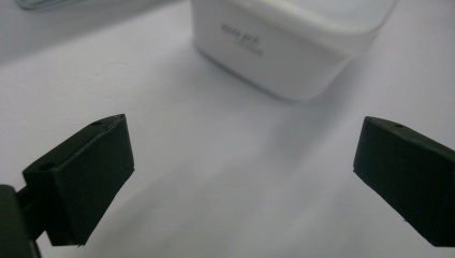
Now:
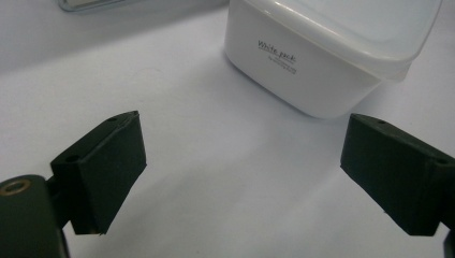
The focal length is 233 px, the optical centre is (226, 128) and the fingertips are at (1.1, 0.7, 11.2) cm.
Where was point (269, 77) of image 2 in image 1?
[238, 64]
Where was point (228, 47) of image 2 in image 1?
[194, 36]
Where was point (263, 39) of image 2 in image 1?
[224, 22]
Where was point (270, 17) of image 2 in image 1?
out of view
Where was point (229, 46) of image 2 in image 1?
[195, 34]
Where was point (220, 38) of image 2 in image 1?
[187, 28]
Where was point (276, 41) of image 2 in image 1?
[237, 23]
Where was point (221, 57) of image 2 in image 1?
[191, 47]
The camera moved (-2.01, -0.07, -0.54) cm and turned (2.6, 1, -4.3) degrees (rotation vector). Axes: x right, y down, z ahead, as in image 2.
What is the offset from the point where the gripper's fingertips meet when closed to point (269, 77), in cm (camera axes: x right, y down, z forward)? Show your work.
Match in image 1: (238, 64)
Lens distortion: small
Corrected for the turn = (238, 64) rotated by (-2.6, -1, 4.3) degrees = (238, 76)
Parallax in x = 238 - 269 = -31 px
Pixels from centre = 238 - 226 = 12 px
Depth = (focal length · move right - pixels from centre · move ahead) / parallax = (233 · (-2.01) - 12 · (-0.54)) / (-31) = (-468.33 - (-6.48)) / (-31) = -461.85 / (-31) = 14.9 cm
Right of the camera = (x - centre x) · depth / focal length = (269 - 226) · 14.9 / 233 = 2.7 cm
Down from the camera = (y - centre y) · depth / focal length = (77 - 128) · 14.9 / 233 = -3.3 cm
Offset = (right, down, depth) - fingertips = (2.7, -3.3, 14.9) - (1.1, 0.7, 11.2) = (1.6, -4.0, 3.7) cm
Would the fingertips close on that exact spot? no
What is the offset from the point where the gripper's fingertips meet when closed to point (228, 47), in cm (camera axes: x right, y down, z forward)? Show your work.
Match in image 1: (194, 36)
Lens distortion: small
Corrected for the turn = (194, 36) rotated by (-2.6, -1, 4.3) degrees = (197, 46)
Parallax in x = 197 - 228 = -31 px
Pixels from centre = 197 - 226 = -29 px
Depth = (focal length · move right - pixels from centre · move ahead) / parallax = (233 · (-2.01) - (-29) · (-0.54)) / (-31) = (-468.33 - 15.66) / (-31) = -483.99 / (-31) = 15.6 cm
Right of the camera = (x - centre x) · depth / focal length = (228 - 226) · 15.6 / 233 = 0.1 cm
Down from the camera = (y - centre y) · depth / focal length = (47 - 128) · 15.6 / 233 = -5.4 cm
Offset = (right, down, depth) - fingertips = (0.1, -5.4, 15.6) - (1.1, 0.7, 11.2) = (-1.0, -6.1, 4.4) cm
Would the fingertips close on that exact spot? no
